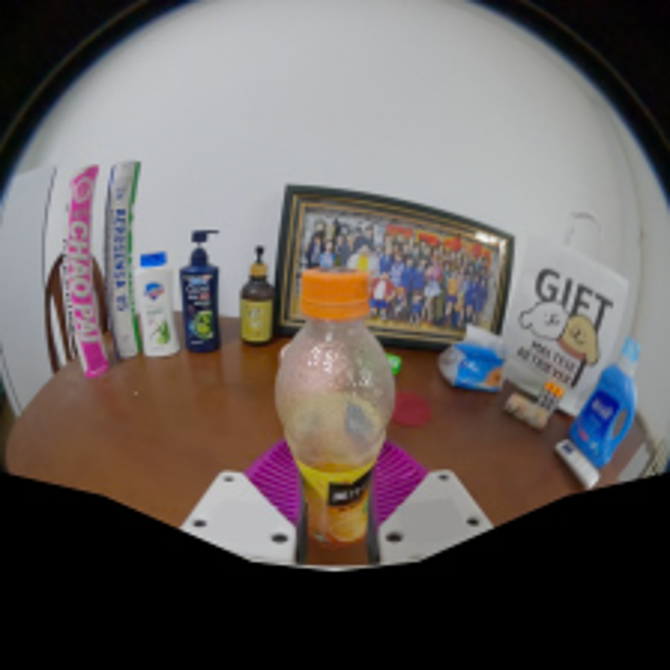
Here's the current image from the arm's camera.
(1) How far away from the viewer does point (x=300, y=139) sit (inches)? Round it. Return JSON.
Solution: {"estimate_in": 21}
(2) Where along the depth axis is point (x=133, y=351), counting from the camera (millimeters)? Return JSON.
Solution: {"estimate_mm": 417}
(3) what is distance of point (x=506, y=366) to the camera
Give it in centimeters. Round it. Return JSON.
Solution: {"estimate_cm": 54}
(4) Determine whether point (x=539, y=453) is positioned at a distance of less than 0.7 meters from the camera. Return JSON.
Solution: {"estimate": true}
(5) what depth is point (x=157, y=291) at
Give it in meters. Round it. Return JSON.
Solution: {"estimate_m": 0.40}
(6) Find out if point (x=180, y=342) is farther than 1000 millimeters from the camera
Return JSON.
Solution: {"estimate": false}
